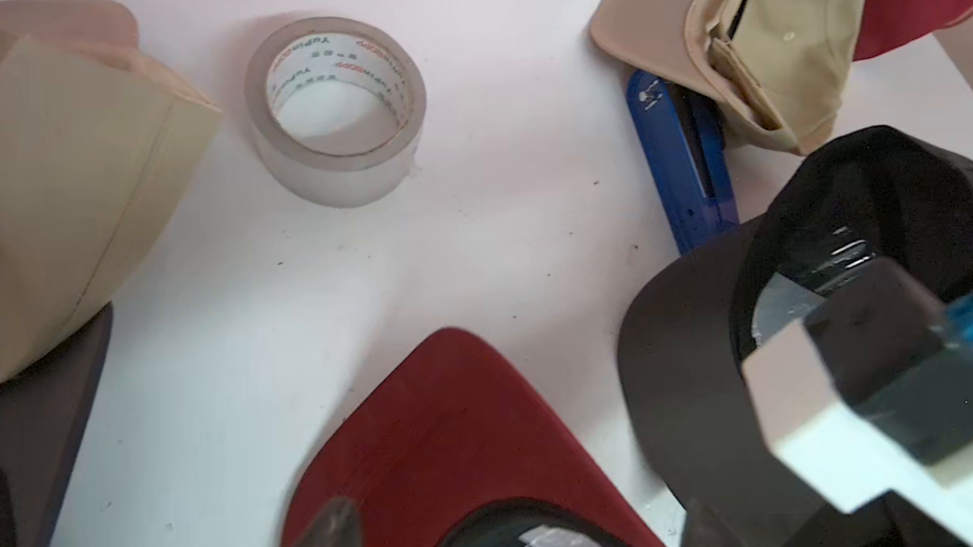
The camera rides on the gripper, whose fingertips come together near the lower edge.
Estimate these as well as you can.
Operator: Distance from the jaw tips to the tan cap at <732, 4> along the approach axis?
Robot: 38.6 cm
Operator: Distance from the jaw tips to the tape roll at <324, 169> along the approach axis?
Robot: 21.1 cm
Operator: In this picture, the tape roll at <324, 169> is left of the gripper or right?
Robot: Left
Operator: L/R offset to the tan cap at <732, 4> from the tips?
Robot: Right 17.2 cm
